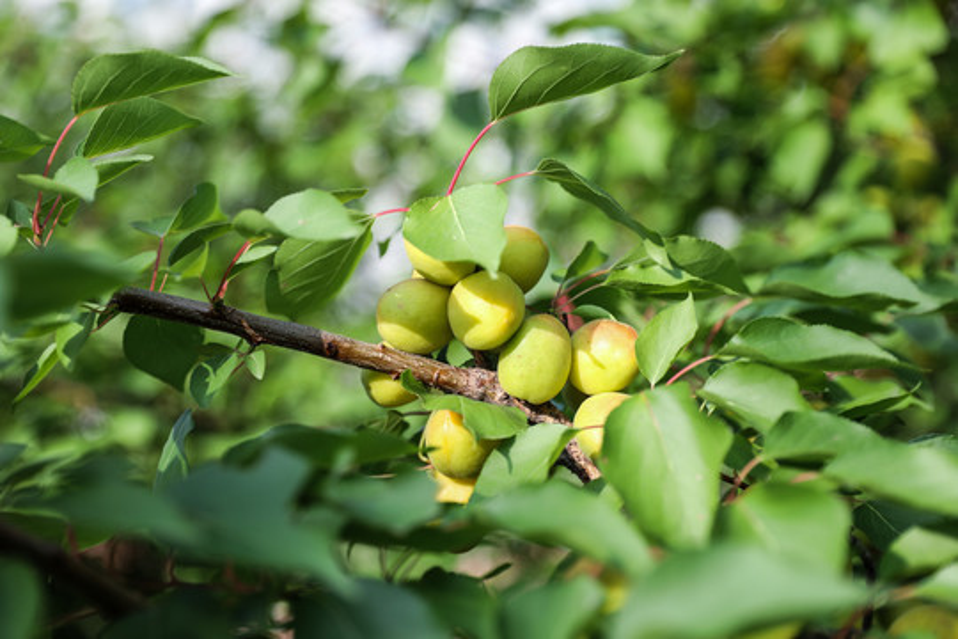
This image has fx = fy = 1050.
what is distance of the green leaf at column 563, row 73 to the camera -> 0.450 meters.
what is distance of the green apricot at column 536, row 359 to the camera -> 0.466 meters.
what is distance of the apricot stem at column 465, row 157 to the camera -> 0.489 meters.
